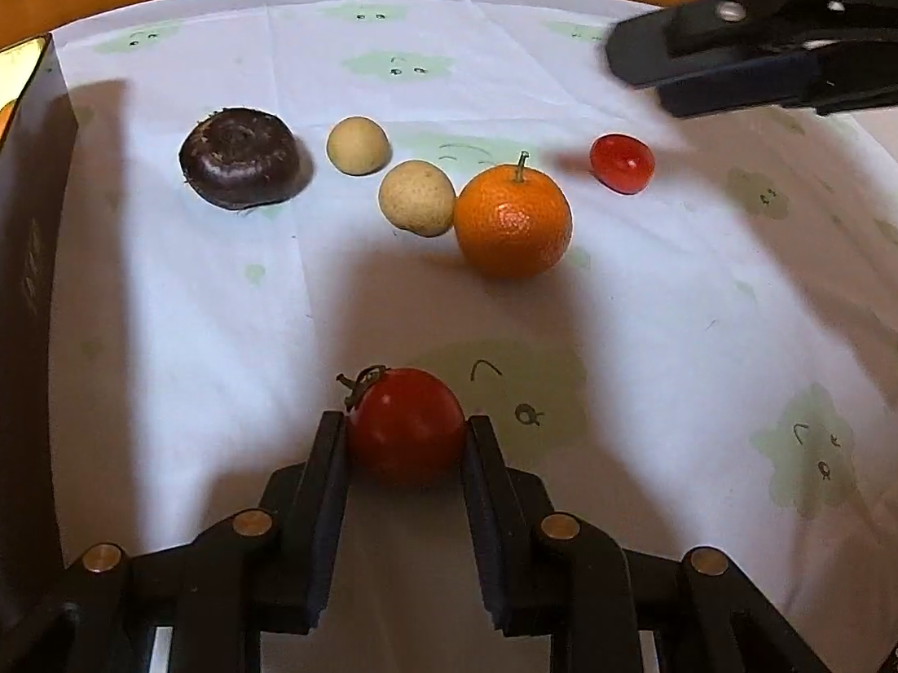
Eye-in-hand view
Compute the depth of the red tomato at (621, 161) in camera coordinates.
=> 20.6 cm
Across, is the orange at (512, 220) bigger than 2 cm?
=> Yes
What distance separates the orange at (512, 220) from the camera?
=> 15.0 cm
